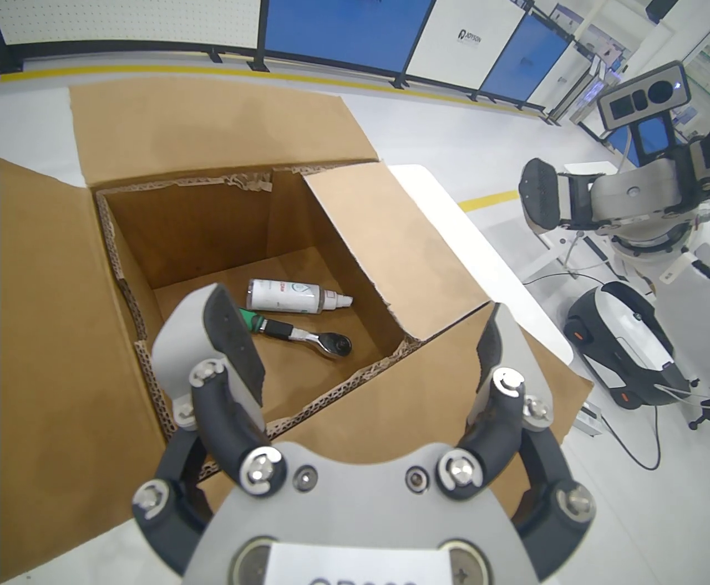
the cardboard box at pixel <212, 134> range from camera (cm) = 25.3
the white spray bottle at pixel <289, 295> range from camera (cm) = 34.0
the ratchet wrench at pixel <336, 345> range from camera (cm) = 34.2
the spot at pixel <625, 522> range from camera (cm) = 104.1
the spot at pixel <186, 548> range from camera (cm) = 5.3
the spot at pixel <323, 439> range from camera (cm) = 16.2
